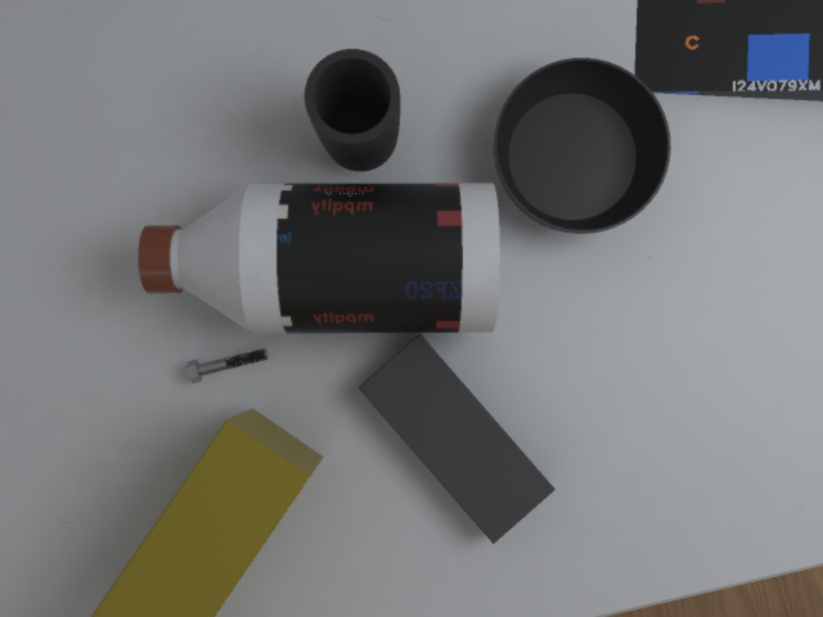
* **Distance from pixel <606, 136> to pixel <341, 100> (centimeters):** 12.7 centimetres
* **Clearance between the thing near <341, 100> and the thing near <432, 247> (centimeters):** 1.1 centimetres
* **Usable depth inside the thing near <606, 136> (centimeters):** 2.3 centimetres
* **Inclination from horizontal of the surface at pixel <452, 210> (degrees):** 31 degrees
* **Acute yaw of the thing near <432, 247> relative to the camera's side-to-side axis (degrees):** 0 degrees
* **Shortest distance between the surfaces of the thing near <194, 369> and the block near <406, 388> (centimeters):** 4.5 centimetres
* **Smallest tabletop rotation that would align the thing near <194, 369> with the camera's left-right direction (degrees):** 14 degrees
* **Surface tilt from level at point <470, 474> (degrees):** 0 degrees
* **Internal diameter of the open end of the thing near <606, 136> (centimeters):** 7.7 centimetres
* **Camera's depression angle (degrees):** 88 degrees
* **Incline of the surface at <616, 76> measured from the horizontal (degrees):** 79 degrees
